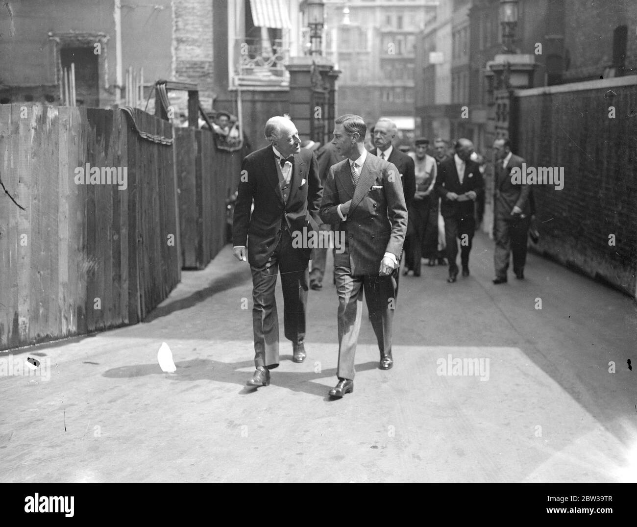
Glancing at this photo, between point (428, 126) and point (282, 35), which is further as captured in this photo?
point (428, 126)

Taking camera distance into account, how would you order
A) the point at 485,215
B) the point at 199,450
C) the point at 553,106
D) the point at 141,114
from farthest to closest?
the point at 485,215, the point at 553,106, the point at 141,114, the point at 199,450

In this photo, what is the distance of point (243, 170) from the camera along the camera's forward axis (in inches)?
292

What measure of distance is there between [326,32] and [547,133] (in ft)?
81.9

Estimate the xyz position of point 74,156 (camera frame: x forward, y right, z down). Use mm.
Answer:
(8617, -2322, -1020)

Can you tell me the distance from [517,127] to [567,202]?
15.5 ft

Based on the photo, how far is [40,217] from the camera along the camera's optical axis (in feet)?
27.6

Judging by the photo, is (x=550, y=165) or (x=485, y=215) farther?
(x=485, y=215)

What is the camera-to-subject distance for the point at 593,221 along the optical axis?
13.2m

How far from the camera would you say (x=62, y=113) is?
27.9 ft

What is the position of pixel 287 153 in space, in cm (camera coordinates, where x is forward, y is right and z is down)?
(738, -25, -90)

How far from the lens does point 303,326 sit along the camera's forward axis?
8289 mm

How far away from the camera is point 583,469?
539 cm

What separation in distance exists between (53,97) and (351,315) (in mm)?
15349

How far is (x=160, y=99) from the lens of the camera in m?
12.1

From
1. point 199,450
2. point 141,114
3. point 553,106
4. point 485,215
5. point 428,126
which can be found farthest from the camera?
point 428,126

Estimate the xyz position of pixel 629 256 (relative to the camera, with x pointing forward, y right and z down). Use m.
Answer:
(11.36, 3.90, -0.09)

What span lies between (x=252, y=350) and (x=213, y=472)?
333 cm

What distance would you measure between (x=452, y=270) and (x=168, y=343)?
17.4ft

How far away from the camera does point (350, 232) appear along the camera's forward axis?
7.35m

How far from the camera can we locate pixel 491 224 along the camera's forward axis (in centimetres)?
2048

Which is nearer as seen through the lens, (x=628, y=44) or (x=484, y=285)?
(x=484, y=285)

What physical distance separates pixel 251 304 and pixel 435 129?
195 ft
